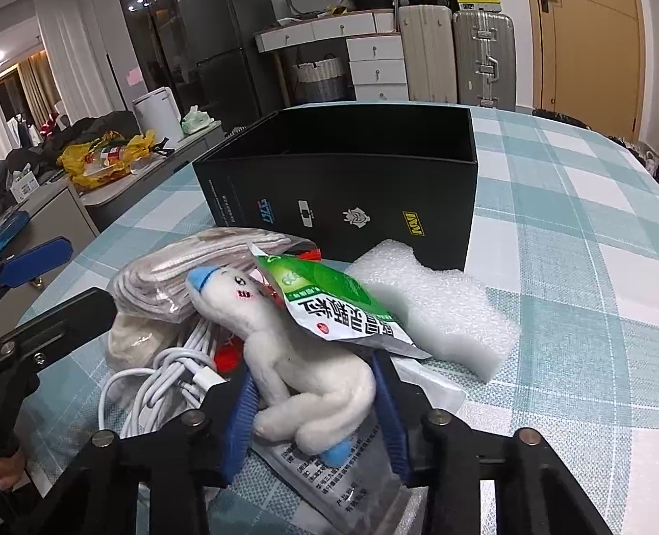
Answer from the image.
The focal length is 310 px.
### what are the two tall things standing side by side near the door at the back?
they're two upright suitcases.

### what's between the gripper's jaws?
a white plush toy with blue ends

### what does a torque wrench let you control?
how tightly a bolt is turned

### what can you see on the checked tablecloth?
open black box, plush toy, green packet, foam, cables, plastic bags

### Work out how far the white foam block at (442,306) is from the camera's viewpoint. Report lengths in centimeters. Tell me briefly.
Around 14.0 centimeters.

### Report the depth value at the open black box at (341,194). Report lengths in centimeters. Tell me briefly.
Depth: 16.8 centimeters.

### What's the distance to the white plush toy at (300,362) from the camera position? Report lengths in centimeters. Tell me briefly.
Maybe 10.1 centimeters.

